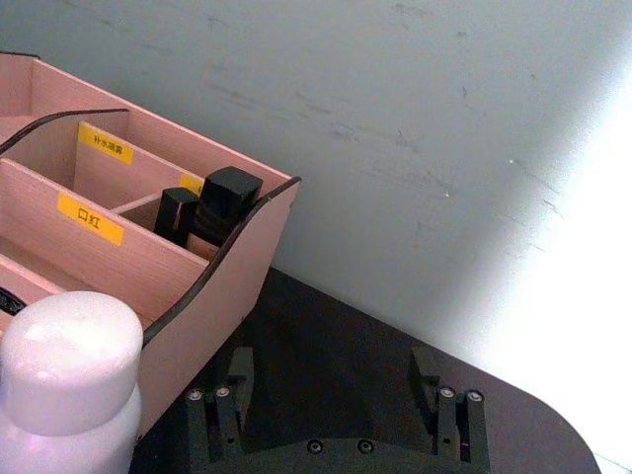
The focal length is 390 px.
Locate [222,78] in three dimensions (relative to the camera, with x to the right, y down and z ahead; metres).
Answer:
(-0.094, -0.165, 0.402)

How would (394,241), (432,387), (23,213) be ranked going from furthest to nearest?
1. (394,241)
2. (23,213)
3. (432,387)

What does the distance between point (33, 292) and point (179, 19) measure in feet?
1.051

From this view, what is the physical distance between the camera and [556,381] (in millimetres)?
417

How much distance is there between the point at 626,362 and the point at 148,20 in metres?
0.604

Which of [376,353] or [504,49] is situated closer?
[504,49]

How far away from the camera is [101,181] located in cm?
30.7

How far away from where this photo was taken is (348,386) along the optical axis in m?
0.331

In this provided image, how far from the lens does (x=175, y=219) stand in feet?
0.822

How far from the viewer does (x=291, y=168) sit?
16.36 inches

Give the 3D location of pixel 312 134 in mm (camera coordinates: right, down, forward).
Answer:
(-1, -105, 397)

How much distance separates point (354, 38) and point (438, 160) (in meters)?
0.138

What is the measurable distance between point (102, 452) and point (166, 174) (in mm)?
207

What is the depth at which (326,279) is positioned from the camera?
1.485 ft

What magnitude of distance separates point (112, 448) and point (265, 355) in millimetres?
212

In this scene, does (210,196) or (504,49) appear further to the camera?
(504,49)

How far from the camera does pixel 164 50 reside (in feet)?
1.343

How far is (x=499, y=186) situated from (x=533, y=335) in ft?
0.547

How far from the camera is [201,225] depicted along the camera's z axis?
9.55 inches

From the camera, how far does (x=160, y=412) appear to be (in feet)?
0.806

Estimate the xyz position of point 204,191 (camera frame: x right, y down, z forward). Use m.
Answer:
(-0.065, -0.028, 0.233)

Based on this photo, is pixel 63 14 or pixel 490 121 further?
pixel 63 14

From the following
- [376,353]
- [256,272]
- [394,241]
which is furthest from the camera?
[394,241]
